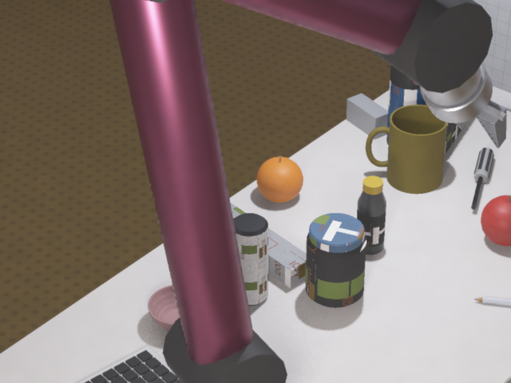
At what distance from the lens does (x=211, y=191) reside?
1.54 m

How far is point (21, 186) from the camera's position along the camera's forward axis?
3371 mm

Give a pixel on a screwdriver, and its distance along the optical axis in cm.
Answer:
(482, 171), 230.2 cm

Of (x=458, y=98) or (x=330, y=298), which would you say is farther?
(x=330, y=298)

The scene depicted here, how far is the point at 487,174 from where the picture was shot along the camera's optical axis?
2.31 meters

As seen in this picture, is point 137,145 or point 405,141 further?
point 137,145

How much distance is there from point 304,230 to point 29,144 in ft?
4.78

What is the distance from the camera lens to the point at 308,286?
2065 mm

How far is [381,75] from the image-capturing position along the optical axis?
12.399 ft

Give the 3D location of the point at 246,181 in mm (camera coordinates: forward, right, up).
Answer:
(3383, -22, 24)

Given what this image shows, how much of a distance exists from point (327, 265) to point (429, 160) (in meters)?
0.34

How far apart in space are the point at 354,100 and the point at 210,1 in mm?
1748

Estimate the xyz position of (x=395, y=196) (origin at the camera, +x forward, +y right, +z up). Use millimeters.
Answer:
(2287, 224, -8)

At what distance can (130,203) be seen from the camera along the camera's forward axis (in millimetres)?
3314

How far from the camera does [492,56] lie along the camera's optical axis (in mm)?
2474

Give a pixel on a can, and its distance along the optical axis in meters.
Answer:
[253,254], 2.009 meters

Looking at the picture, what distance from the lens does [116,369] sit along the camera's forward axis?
1.93 m

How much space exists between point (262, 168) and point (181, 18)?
2.820 ft

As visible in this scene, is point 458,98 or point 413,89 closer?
point 458,98
